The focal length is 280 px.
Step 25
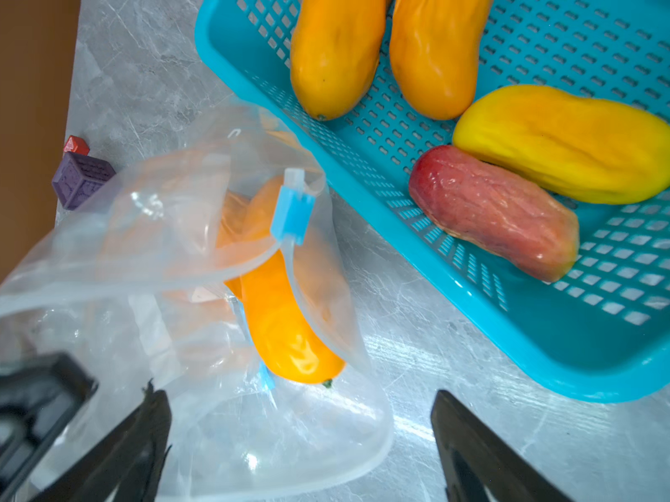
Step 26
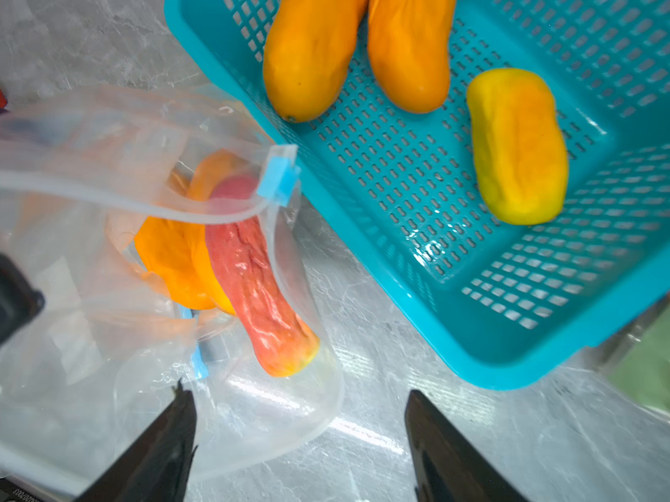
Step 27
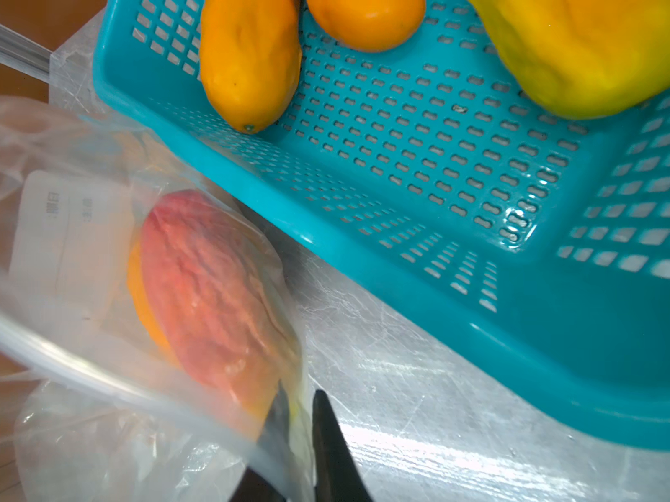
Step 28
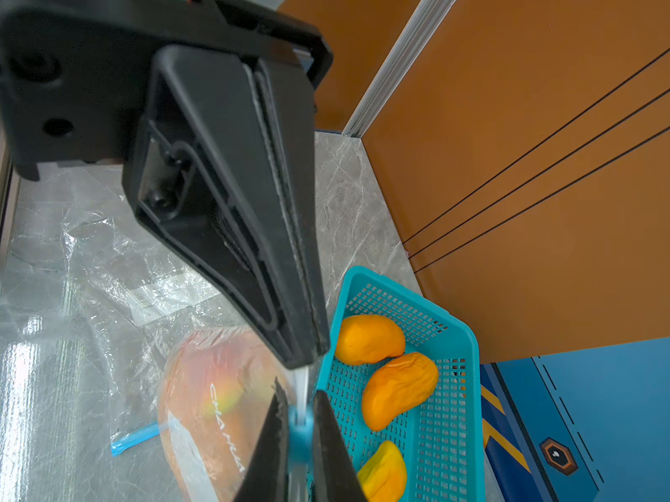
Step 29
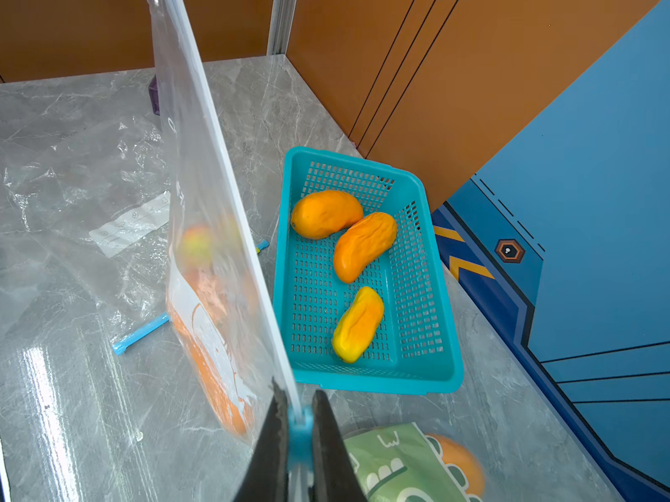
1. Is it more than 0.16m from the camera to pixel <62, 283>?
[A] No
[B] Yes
[B] Yes
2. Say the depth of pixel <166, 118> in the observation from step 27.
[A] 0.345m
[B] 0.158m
[B] 0.158m
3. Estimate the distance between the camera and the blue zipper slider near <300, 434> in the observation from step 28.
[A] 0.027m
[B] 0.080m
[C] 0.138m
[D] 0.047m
[B] 0.080m
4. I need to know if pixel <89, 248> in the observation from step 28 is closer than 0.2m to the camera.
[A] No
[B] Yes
[A] No
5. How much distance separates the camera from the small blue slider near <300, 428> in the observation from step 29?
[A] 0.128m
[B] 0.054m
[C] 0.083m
[C] 0.083m
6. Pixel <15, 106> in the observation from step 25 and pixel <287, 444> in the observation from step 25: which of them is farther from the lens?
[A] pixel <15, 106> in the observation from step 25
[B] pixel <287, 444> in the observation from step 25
[A] pixel <15, 106> in the observation from step 25
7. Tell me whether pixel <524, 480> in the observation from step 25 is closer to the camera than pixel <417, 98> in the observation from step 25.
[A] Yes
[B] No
[A] Yes
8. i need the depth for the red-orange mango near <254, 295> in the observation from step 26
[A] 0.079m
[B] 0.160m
[B] 0.160m
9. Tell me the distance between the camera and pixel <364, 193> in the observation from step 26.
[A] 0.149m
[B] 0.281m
[B] 0.281m
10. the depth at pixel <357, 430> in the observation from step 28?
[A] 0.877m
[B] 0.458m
[B] 0.458m
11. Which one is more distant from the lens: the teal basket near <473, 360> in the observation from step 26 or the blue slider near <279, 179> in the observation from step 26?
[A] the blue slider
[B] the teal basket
[B] the teal basket
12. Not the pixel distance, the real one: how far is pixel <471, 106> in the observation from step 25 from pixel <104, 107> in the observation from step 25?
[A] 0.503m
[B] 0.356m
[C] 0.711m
[A] 0.503m
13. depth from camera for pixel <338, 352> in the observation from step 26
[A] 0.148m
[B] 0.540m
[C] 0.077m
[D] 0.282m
[D] 0.282m
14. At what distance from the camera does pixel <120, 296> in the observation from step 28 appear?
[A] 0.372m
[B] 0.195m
[A] 0.372m
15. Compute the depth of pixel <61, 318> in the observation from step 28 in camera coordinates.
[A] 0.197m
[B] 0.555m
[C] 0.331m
[C] 0.331m
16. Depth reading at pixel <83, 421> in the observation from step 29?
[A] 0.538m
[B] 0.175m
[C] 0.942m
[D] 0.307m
[D] 0.307m
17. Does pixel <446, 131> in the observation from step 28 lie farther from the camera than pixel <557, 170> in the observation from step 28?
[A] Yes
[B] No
[A] Yes
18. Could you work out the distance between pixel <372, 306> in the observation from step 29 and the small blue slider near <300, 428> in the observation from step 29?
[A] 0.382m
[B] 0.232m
[A] 0.382m
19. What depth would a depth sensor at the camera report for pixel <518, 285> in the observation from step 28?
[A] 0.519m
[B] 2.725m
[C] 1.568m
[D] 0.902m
[A] 0.519m
